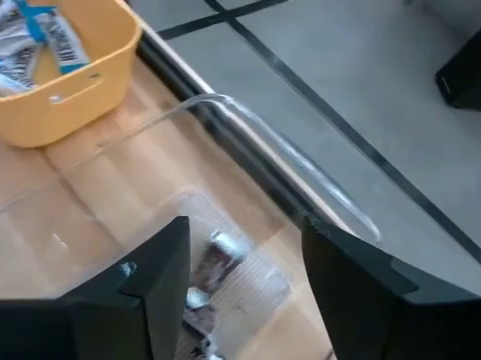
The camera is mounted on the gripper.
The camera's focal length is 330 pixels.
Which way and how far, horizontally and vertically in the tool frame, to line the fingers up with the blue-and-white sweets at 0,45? You'd move 21.5 cm left and 6.5 cm up.
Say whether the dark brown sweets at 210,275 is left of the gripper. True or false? True
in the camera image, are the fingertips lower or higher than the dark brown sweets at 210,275 In the camera image, the fingertips appear higher than the dark brown sweets at 210,275.
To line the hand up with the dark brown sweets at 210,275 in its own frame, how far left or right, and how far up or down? The gripper should go 2.2 cm left and 10.3 cm down.
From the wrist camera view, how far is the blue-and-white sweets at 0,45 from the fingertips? Around 31.5 cm to the blue-and-white sweets at 0,45.
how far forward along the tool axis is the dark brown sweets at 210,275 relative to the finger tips 11.3 cm more.
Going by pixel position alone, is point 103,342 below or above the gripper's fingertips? In the image, point 103,342 is below the gripper's fingertips.
